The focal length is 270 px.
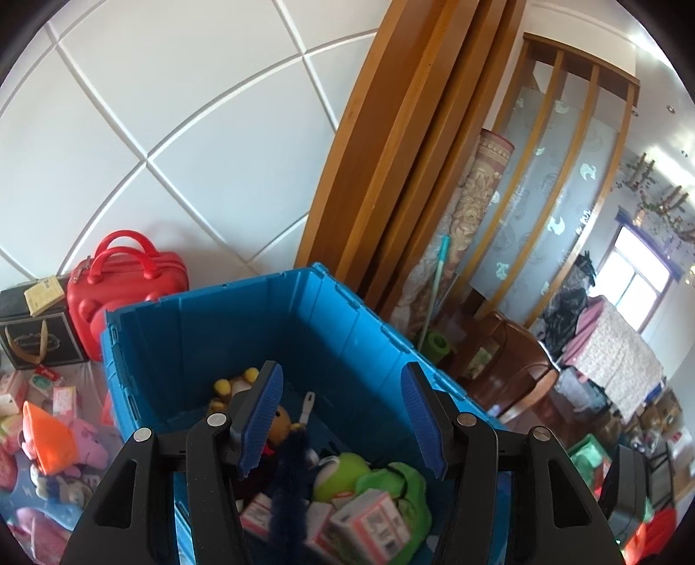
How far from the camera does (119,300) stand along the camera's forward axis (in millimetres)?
394

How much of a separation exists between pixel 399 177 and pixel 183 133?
555 millimetres

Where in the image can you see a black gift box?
[34,334]

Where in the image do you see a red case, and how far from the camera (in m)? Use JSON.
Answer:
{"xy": [126, 283], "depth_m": 0.404}

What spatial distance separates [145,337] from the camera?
32.8 cm

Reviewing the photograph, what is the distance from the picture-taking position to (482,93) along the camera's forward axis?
592 millimetres

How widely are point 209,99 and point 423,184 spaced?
632 millimetres

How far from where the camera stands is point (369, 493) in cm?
33.2

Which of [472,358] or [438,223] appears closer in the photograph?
[438,223]

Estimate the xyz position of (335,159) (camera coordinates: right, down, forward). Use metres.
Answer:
(-0.019, -0.334, 0.593)

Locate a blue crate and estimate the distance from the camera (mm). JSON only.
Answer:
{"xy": [182, 330], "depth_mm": 375}

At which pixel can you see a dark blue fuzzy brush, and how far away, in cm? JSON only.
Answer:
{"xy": [291, 478], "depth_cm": 39.1}

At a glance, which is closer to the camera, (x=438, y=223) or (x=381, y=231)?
(x=381, y=231)

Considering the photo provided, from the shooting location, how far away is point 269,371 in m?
0.108

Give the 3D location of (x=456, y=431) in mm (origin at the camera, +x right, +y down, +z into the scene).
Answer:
(37, 44, 74)

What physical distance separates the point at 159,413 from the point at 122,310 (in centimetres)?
24.1

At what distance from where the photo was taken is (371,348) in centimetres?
46.7

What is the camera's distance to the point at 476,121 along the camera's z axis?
0.675 m

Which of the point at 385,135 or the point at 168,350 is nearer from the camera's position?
the point at 168,350

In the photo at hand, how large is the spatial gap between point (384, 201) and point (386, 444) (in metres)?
0.597

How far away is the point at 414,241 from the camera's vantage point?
0.929 m

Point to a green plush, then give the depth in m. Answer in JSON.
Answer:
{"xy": [391, 483], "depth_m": 0.383}
